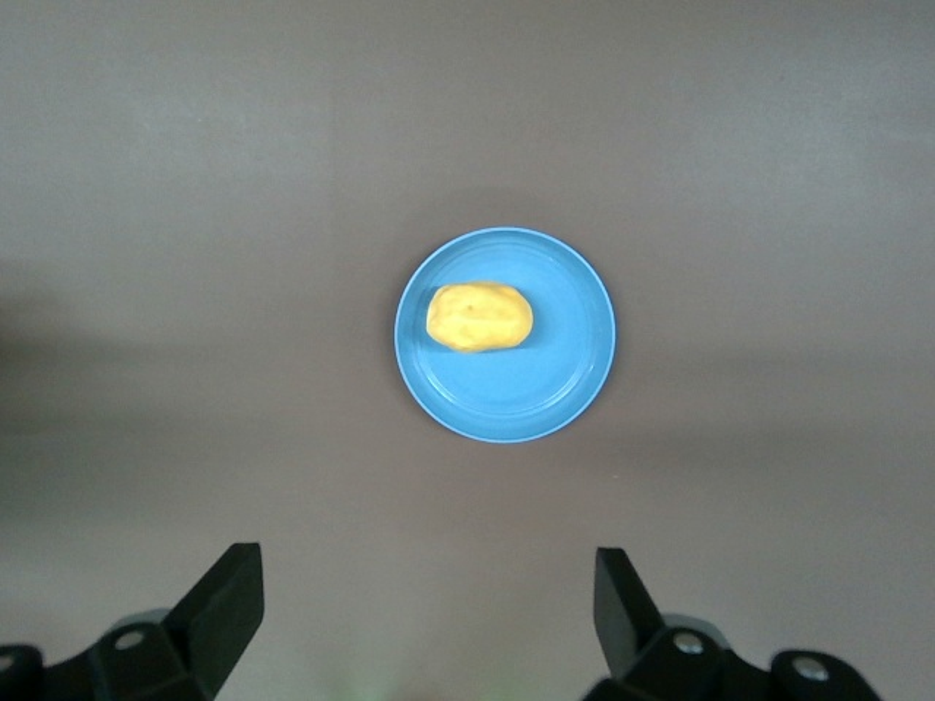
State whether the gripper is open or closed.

The gripper is open, with its two fingers spread apart.

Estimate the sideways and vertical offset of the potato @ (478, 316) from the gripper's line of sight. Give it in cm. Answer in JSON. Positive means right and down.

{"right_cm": 2.0, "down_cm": -5.4}

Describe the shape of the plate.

The plate is round.

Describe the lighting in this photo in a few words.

Dim and soft, with faint shadows.

